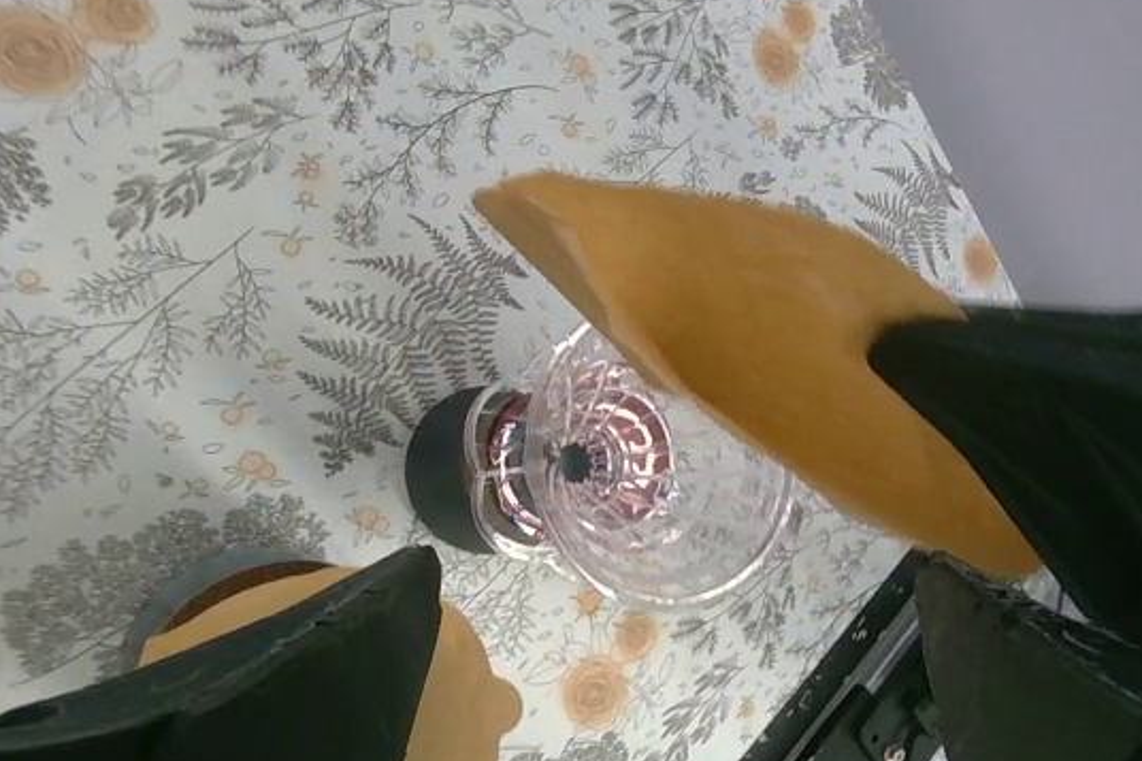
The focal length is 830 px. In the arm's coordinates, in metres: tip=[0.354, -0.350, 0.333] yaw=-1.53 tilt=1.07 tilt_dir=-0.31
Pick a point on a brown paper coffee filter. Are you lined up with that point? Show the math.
Brown paper coffee filter: pixel (744, 305)
Spot straight below the gripper: (342, 546)
Offset right in the picture ≈ 0.014 m
Offset up in the picture ≈ 0.049 m
Picture right, in the arm's axes = (cos(yaw), sin(yaw)) = (cos(-1.53), sin(-1.53)) = (0.041, -0.999)
Picture up, in the arm's axes = (-sin(yaw), cos(yaw)) = (0.999, 0.041)
Move = offset right * picture right + offset up * picture up = 0.014 * (0.041, -0.999) + 0.049 * (0.999, 0.041) = (0.050, -0.012) m
Target = tip + move = (0.354, -0.350) + (0.050, -0.012) = (0.404, -0.362) m
Length of the move = sqrt(0.050^2 + (-0.012)^2) = 0.051 m
Lined up (within 0.02 m)? 0.051 >= 0.02, so no
